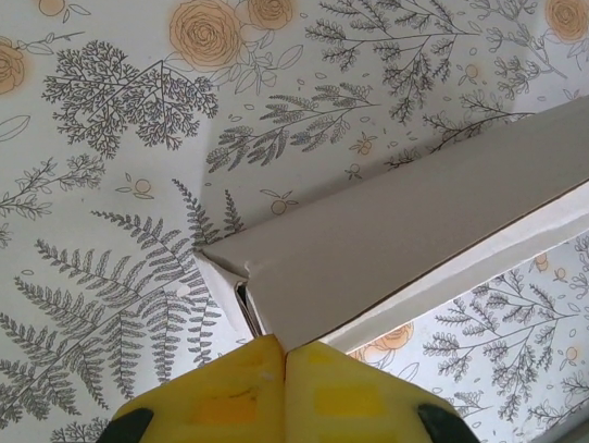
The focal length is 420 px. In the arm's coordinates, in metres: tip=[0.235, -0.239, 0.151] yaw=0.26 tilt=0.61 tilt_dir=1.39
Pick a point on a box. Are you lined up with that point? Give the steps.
Box: at (415, 236)
Going straight down, the gripper lands at: (212, 295)
Offset right in the picture ≈ 0.043 m
Offset up in the picture ≈ 0.027 m
Picture right, in the arm's axes = (cos(yaw), sin(yaw)) = (cos(0.26), sin(0.26)) = (0.966, 0.257)
Picture up, in the arm's axes = (-sin(yaw), cos(yaw)) = (-0.257, 0.966)
Move = offset right · picture right + offset up · picture up = 0.043 · (0.966, 0.257) + 0.027 · (-0.257, 0.966) = (0.035, 0.037) m
Target = tip + move = (0.235, -0.239) + (0.035, 0.037) = (0.270, -0.202) m
Length of the move = √(0.035² + 0.037²) = 0.051 m
Lined up (within 0.02 m)? 0.051 ≥ 0.02, so no
